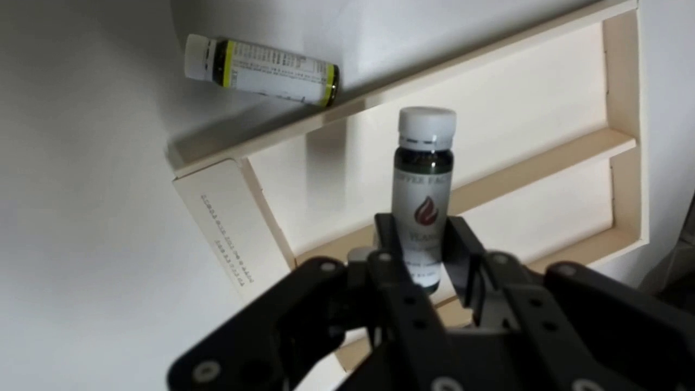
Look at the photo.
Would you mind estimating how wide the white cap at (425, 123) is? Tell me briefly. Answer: In reality, the white cap at (425, 123) is 2.1 centimetres wide.
